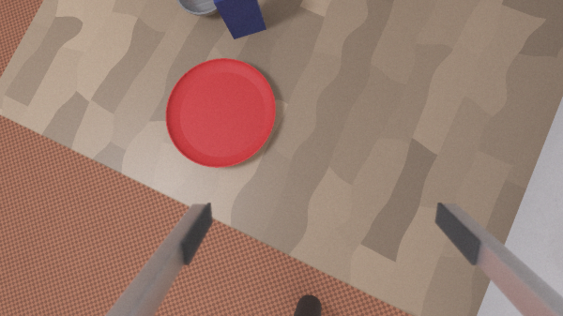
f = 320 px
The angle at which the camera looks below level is 77°.
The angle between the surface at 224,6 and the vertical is 0°.
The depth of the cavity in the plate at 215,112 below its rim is 11 mm.
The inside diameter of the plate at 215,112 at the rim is 161 mm.
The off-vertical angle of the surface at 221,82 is 90°.
